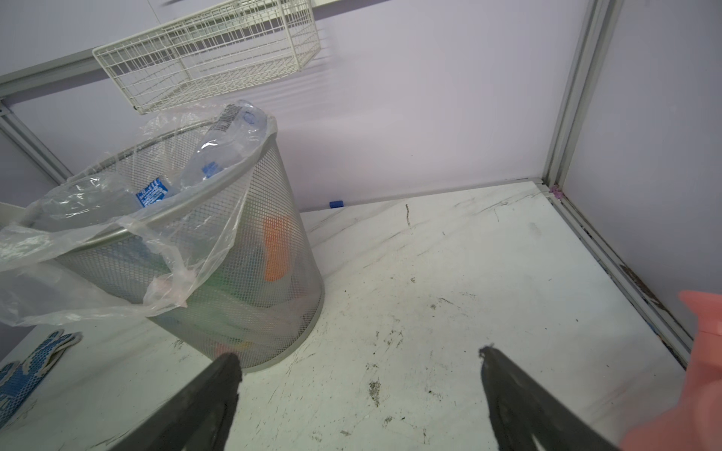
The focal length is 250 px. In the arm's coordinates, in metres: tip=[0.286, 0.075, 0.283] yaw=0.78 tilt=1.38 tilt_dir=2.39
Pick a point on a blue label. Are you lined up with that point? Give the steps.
Blue label: pixel (154, 191)
Where the gripper would land if lowered vertically: below the image
Gap right in the image ≈ -0.281 m
Gap up in the image ≈ 0.250 m
Image right, in the arm's axes = (cos(yaw), sin(yaw)) = (cos(0.78), sin(0.78)) = (0.711, 0.703)
Image up, in the arm's axes = (-sin(yaw), cos(yaw)) = (-0.703, 0.711)
Move = gap right * image right + gap up * image up = -0.281 * (0.711, 0.703) + 0.250 * (-0.703, 0.711) = (-0.376, -0.020) m
Target = tip + move = (0.286, 0.075) + (-0.376, -0.020) = (-0.090, 0.055) m
Length of the move = sqrt((-0.376)^2 + (-0.020)^2) = 0.377 m
Lined up (within 0.02 m)? 0.377 >= 0.02, so no
